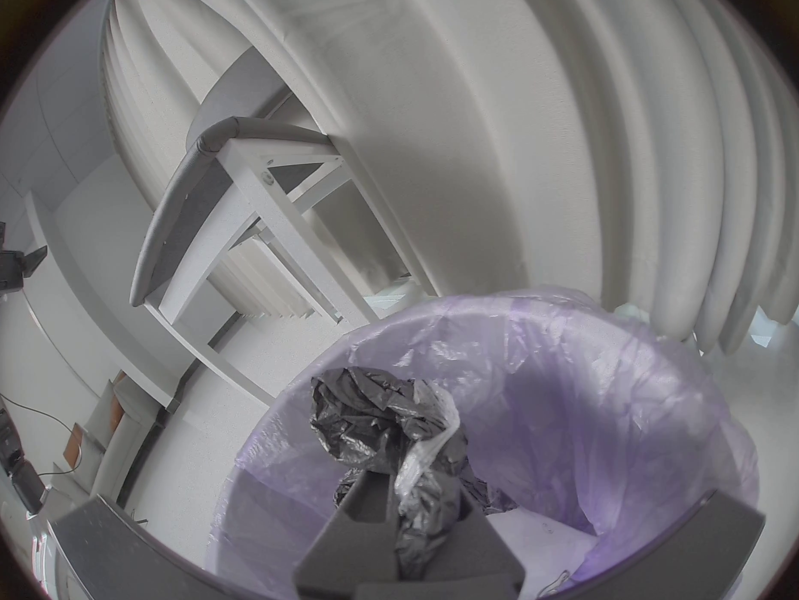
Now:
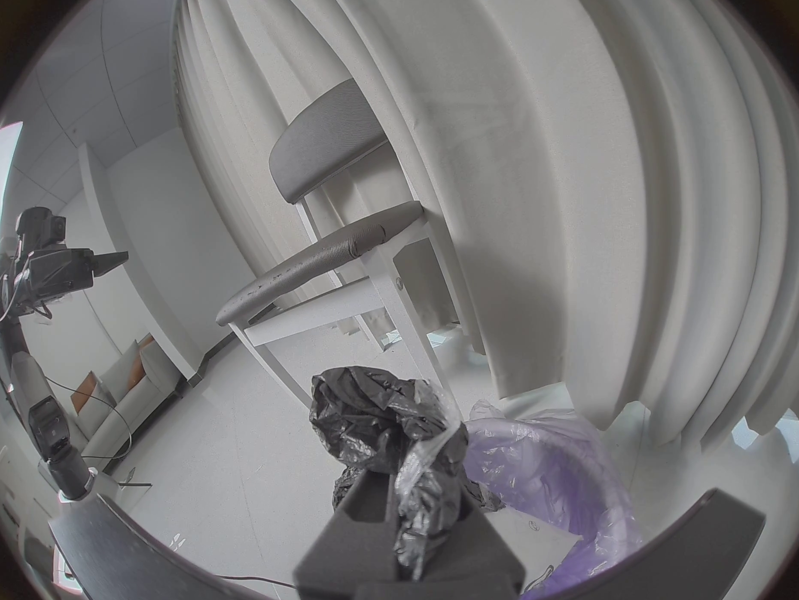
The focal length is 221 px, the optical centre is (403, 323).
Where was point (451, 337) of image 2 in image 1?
[404, 292]
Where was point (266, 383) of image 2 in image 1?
[232, 388]
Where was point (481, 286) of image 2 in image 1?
[393, 184]
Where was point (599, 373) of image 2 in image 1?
[572, 257]
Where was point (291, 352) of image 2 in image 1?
[251, 357]
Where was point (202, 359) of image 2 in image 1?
[178, 384]
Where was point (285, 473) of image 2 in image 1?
hidden
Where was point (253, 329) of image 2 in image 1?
[163, 302]
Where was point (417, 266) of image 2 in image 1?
[350, 216]
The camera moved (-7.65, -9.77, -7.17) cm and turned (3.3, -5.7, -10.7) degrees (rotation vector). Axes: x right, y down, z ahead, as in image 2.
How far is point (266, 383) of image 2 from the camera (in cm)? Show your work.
Match in image 1: (232, 388)
Lens distortion: too large to triangulate
Estimated depth ≈ 101.1 cm
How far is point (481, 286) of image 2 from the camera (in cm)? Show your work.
Match in image 1: (393, 184)
Lens distortion: too large to triangulate
Estimated depth ≈ 32.7 cm
